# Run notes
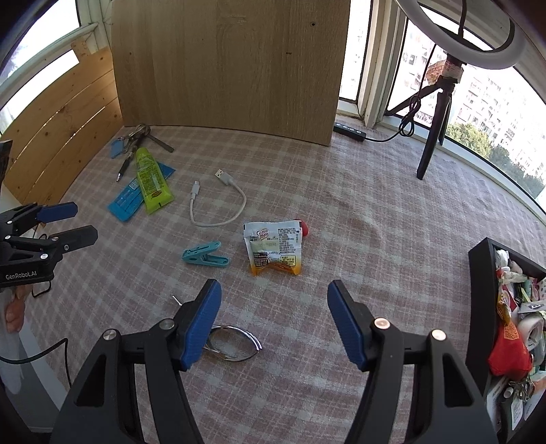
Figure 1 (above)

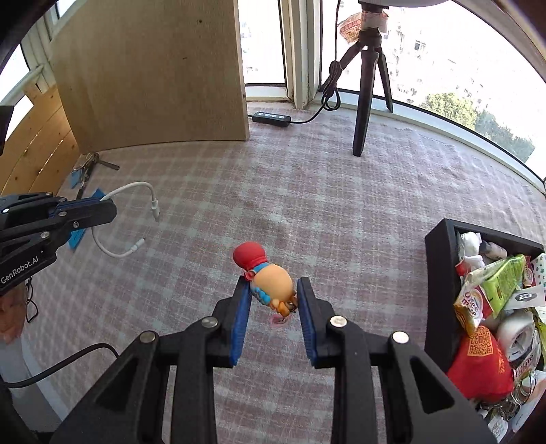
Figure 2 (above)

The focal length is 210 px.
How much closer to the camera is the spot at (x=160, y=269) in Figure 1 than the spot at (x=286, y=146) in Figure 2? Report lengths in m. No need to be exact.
0.07 meters

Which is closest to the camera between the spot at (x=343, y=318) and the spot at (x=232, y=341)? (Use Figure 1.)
The spot at (x=343, y=318)

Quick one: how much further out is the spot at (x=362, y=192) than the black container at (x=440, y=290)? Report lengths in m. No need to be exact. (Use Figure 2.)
0.09 meters

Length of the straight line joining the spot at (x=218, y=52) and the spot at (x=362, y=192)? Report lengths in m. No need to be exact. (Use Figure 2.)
0.27 meters

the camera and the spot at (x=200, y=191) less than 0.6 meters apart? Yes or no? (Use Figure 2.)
Yes

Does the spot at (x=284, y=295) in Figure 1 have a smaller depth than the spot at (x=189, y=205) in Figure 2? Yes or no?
Yes

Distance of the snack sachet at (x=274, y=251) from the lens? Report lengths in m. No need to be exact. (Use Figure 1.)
0.21 meters

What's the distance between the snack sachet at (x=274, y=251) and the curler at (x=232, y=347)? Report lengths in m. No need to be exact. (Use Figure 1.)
0.11 meters

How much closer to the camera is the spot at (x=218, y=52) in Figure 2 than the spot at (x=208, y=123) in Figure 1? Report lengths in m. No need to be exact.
0.16 meters

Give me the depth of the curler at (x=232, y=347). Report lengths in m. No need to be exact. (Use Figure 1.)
0.18 meters

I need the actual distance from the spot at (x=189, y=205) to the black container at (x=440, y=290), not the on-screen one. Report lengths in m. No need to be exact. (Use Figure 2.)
0.31 meters

